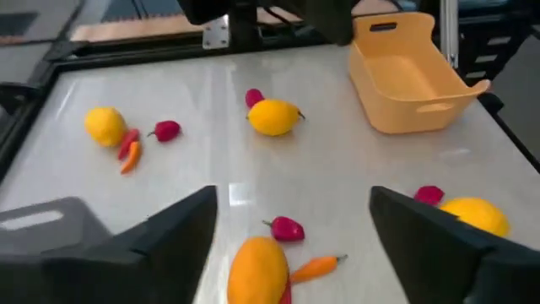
The gripper should line up with the yellow rounded fruit located at (259, 268); which way should it move sideways?
left
Considering only horizontal position, should the slim orange pepper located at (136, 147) be moved right or left to be centred in the frame?
right
To end up at the slim orange pepper, should the yellow lemon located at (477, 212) be nudged left or right?
left
Imagine the robot picked up the slim orange pepper and placed it at the yellow rounded fruit located at (259, 268). Would it have moved the object closer to the camera or farther from the camera?
closer
